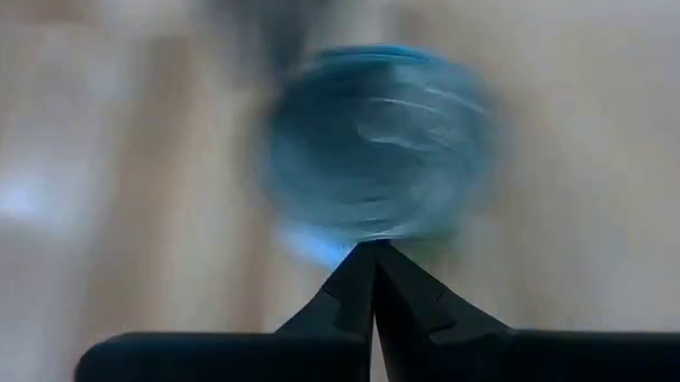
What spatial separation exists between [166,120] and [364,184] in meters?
0.107

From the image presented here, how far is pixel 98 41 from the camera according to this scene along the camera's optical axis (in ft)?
0.699

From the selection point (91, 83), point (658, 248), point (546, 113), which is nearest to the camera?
point (658, 248)

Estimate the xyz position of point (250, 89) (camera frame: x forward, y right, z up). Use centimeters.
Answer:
(18.8, -4.6, 5.2)

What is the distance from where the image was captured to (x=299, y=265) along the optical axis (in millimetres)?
147

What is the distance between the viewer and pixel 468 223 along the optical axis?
0.149m

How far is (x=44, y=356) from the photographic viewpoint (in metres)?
0.139

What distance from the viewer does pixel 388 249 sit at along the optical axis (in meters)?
0.100

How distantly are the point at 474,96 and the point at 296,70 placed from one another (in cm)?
9.0

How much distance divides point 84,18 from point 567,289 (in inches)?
11.56

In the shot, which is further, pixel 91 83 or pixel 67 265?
pixel 91 83

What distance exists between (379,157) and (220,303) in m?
0.089

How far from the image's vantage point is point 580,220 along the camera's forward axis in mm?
146

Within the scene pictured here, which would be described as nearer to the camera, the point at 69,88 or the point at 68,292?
the point at 68,292

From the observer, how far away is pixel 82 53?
21.0 cm

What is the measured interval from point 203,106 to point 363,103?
0.269 feet

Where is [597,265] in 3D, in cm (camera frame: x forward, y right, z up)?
(13.8, 9.9, -2.9)

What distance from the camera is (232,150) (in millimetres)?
173

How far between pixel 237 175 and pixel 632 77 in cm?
19.3

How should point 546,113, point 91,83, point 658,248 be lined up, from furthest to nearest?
point 91,83
point 546,113
point 658,248

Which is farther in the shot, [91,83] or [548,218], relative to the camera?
[91,83]

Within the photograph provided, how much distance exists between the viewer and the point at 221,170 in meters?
0.169

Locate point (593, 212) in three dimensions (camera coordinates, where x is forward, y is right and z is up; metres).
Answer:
(0.147, 0.103, -0.009)
